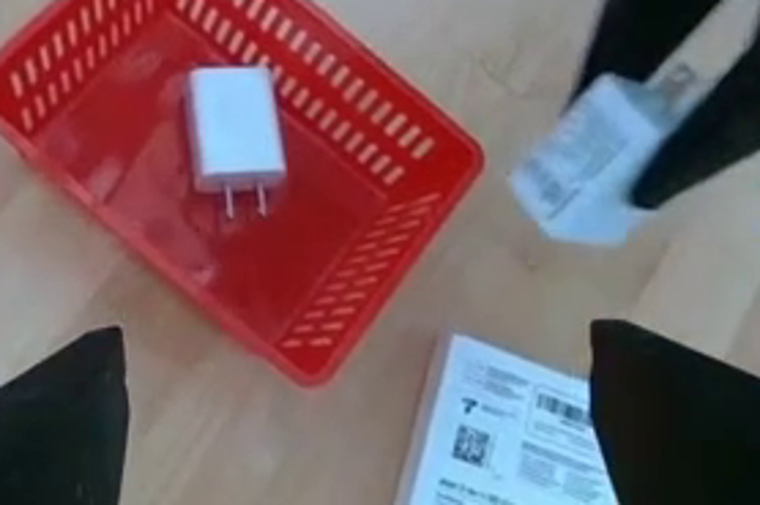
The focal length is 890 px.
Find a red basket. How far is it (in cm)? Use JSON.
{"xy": [184, 6], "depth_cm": 36.2}
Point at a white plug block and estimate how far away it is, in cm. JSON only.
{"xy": [231, 102], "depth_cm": 34.1}
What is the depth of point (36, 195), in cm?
33.8
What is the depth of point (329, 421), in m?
0.340
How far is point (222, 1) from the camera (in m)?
0.348
